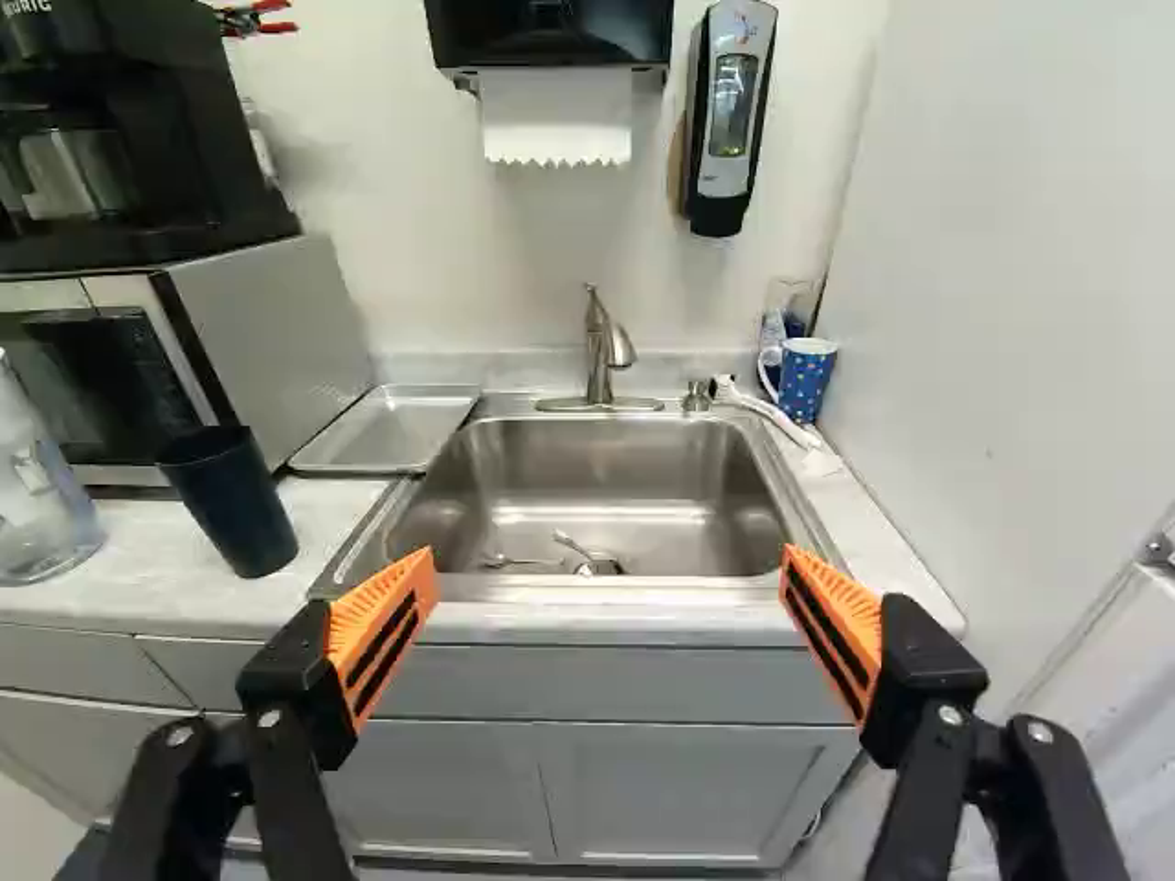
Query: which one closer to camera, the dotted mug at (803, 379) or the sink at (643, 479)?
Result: The dotted mug.
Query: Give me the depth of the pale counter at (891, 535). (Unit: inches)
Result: 21.1 inches.
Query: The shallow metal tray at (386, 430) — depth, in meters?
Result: 0.775 meters.
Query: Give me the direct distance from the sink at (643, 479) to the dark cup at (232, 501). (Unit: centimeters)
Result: 60.4 centimeters.
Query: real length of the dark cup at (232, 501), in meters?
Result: 0.175 meters.
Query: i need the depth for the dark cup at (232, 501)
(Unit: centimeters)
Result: 43.6 centimeters.
